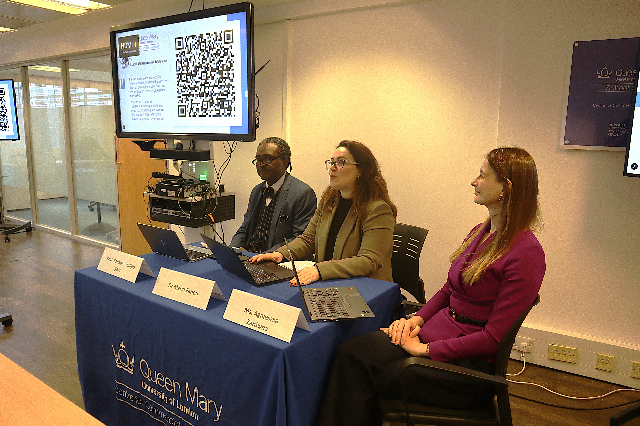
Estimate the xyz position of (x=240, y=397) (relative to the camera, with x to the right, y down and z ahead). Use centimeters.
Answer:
(-26, 61, 137)

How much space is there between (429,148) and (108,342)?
237cm

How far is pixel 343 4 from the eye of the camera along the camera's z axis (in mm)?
3203

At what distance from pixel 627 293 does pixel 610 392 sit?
22.8 inches

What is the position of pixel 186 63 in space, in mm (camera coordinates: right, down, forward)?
(-902, -1008, 2789)

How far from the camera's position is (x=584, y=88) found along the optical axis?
7.90 feet

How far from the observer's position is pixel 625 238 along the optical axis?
7.93 ft

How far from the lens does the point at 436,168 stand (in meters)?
3.03

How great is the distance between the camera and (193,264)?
1.97 metres

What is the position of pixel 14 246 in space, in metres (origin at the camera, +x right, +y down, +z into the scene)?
(-3.94, 0.43, 5.34)

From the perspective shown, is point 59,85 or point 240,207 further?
point 59,85

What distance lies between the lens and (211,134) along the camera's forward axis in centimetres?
279

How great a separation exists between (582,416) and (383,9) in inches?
114

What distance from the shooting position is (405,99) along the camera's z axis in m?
3.10

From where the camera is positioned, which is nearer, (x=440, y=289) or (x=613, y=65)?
(x=440, y=289)

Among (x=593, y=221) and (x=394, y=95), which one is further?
(x=394, y=95)

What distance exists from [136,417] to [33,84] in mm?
5953

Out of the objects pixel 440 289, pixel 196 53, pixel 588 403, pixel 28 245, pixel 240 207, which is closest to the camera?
pixel 440 289

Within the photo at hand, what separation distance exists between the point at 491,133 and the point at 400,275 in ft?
3.95

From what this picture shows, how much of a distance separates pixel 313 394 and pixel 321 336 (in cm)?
19

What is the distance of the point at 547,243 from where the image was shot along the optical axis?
104 inches

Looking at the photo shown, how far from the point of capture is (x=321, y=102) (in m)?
3.49

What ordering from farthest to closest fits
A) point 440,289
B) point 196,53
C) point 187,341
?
1. point 196,53
2. point 440,289
3. point 187,341
